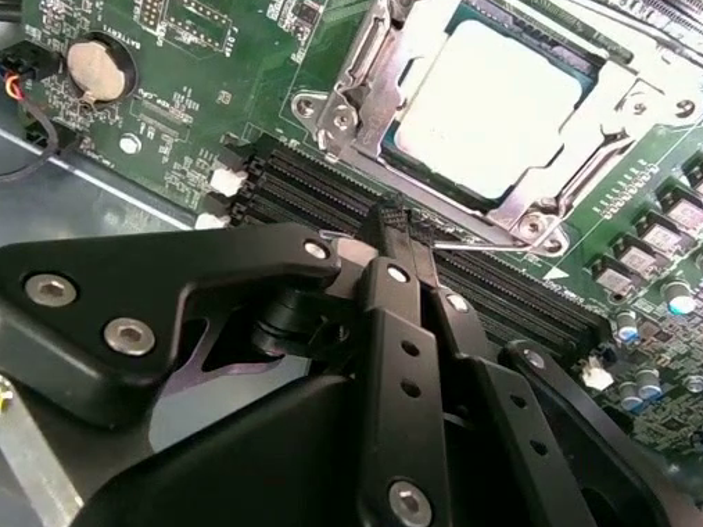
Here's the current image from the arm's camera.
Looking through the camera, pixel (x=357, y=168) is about 18.3 centimeters away.
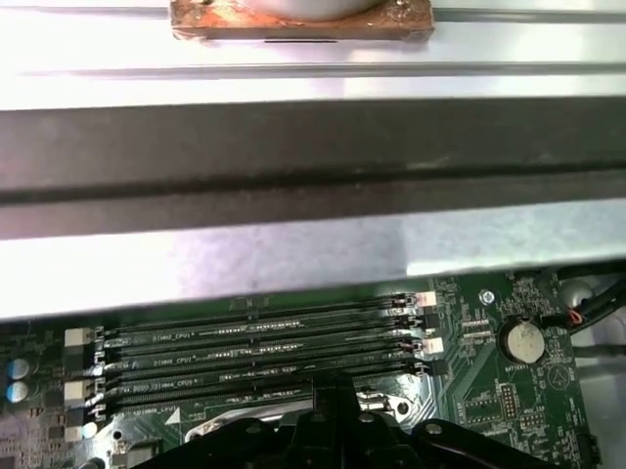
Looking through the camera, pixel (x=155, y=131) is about 3.5 centimeters away.
